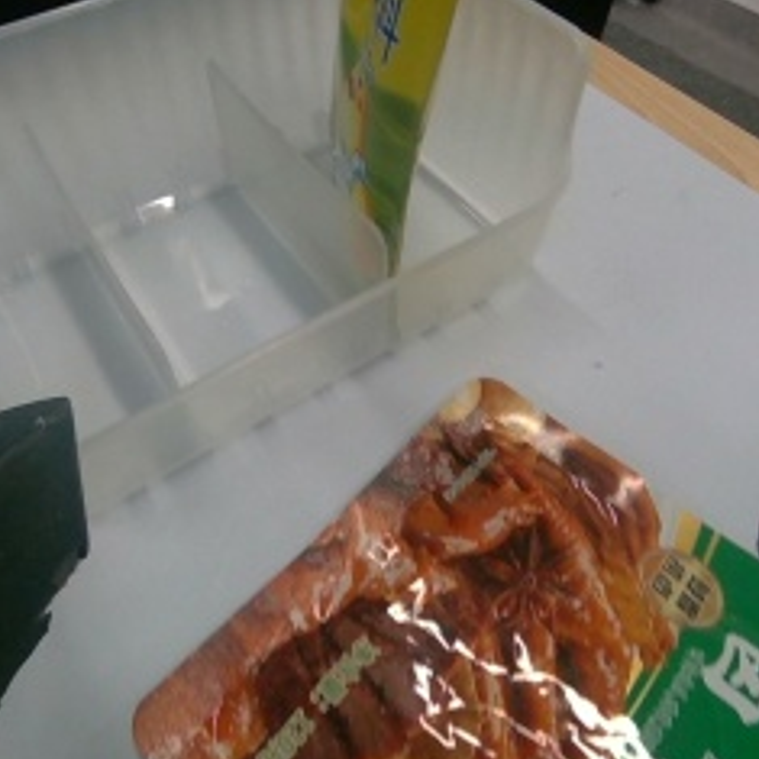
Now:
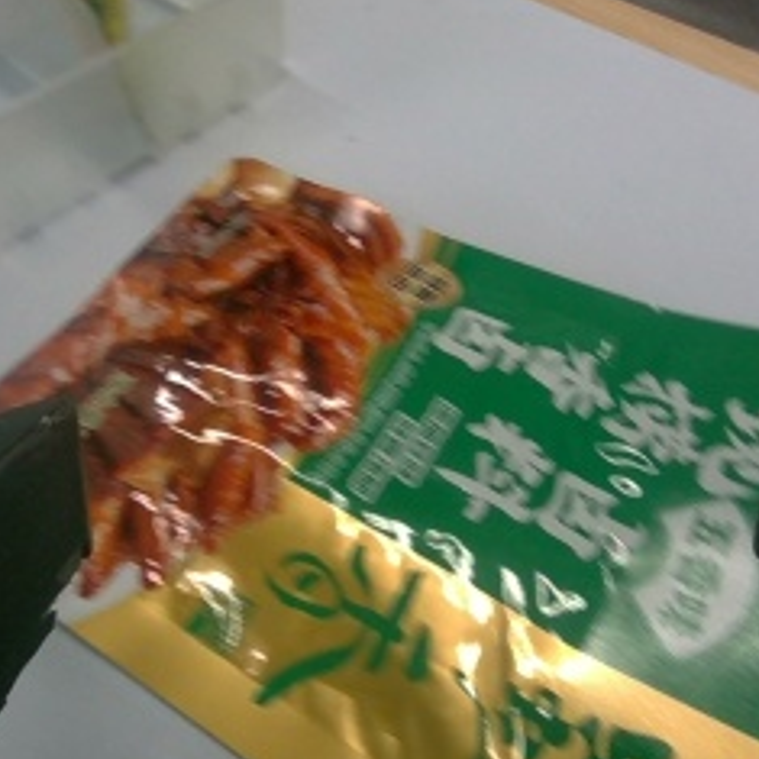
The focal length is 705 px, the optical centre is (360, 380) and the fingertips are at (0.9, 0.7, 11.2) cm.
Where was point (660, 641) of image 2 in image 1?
out of view
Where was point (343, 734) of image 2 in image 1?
out of view
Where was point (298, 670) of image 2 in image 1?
out of view
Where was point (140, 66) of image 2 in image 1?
[411, 285]
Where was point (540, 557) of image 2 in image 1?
out of view
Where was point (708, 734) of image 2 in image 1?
out of view
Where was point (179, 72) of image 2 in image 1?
[442, 285]
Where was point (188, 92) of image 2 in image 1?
[444, 299]
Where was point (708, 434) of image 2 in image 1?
out of view
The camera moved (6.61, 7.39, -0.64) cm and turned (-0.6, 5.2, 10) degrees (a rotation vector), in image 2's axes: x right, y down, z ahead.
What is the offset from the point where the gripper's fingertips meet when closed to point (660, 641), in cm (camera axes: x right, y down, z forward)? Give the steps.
Match in image 1: out of view, so can't triangulate
Depth by eye ≈ 15.7 cm
Right of the camera = (x - centre x) · depth / focal length = (660 - 360) · 15.7 / 705 = 6.7 cm
Down from the camera = (y - centre y) · depth / focal length = (641 - 380) · 15.7 / 705 = 5.8 cm
Offset = (right, down, depth) - fingertips = (6.7, 5.8, 15.7) - (0.9, 0.7, 11.2) = (5.8, 5.1, 4.5) cm
If I closed now, would that point be between the fingertips? no
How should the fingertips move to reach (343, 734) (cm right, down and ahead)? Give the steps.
Match in image 1: out of view, so can't triangulate
Depth by eye ≈ 15.5 cm
Right of the camera = (x - centre x) · depth / focal length = (343 - 360) · 15.5 / 705 = -0.4 cm
Down from the camera = (y - centre y) · depth / focal length = (734 - 380) · 15.5 / 705 = 7.8 cm
Offset = (right, down, depth) - fingertips = (-0.4, 7.8, 15.5) - (0.9, 0.7, 11.2) = (-1.3, 7.1, 4.3) cm
If I closed now, would that point be between the fingertips? no
